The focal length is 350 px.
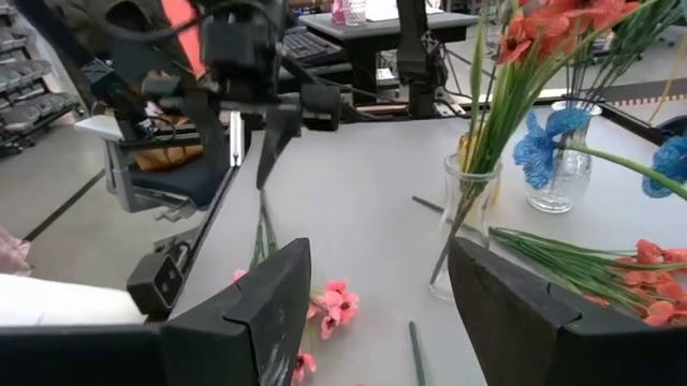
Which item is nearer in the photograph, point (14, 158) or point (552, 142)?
point (552, 142)

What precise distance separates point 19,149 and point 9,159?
0.19 meters

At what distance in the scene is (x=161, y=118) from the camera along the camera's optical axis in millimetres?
758

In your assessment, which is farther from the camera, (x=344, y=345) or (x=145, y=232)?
(x=145, y=232)

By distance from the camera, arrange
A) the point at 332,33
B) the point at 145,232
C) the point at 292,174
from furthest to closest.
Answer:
the point at 145,232
the point at 332,33
the point at 292,174

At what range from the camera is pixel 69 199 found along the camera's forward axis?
89.40 inches

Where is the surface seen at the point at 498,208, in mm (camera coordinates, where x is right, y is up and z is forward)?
(203, -17, 466)

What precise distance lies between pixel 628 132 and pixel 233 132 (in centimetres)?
72.8

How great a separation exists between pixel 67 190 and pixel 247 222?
103.86 inches

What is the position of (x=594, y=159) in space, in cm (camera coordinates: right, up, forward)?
(40.0, 5.9, 55.8)

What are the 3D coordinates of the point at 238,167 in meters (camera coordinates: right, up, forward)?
(-0.194, 0.050, 0.618)

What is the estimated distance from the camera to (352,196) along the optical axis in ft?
1.68

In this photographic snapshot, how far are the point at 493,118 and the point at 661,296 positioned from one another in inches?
9.05

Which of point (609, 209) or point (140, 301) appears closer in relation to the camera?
point (140, 301)

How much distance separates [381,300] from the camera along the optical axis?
350mm

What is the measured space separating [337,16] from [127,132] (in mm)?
728

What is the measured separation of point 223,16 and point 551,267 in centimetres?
40.2

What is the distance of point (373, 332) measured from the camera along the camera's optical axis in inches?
12.58

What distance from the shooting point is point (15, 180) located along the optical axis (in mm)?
2572

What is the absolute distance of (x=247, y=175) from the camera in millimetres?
587

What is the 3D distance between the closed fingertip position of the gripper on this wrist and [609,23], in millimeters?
213

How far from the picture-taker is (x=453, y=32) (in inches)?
41.55

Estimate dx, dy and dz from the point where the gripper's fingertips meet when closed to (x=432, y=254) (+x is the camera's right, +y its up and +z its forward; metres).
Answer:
(0.087, -0.050, 0.292)

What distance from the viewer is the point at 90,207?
2.17 m

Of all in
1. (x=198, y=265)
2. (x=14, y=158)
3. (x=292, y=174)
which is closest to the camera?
(x=198, y=265)

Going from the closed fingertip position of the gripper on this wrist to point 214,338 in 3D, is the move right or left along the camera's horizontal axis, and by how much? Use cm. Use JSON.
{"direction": "left", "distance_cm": 2.8}

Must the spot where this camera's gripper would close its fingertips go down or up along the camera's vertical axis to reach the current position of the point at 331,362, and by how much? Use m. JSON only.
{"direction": "down", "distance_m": 0.125}
